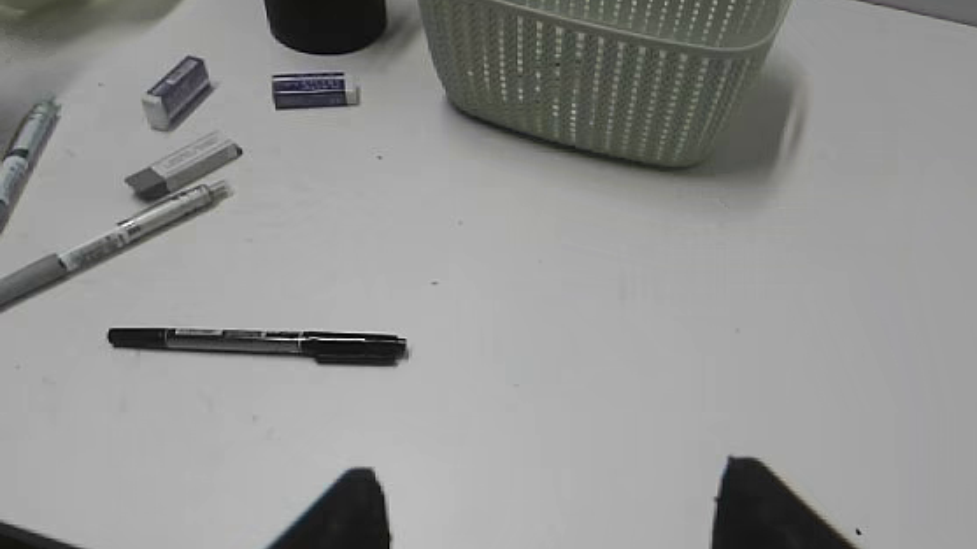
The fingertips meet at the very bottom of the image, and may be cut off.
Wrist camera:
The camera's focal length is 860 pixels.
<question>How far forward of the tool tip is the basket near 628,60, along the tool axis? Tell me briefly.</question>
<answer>About 0.371 metres along the axis.</answer>
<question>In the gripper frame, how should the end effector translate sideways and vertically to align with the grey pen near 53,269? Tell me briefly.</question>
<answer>Move 0.240 metres left and 0.065 metres down.</answer>
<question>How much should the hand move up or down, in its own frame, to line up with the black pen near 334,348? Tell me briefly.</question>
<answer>The gripper should go 0.093 metres down.</answer>
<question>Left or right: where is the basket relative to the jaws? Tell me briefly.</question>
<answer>Right, no doubt.</answer>
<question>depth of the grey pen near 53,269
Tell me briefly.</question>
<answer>Around 0.422 metres.</answer>
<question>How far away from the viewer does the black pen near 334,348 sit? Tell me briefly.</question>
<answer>0.407 metres from the camera.</answer>
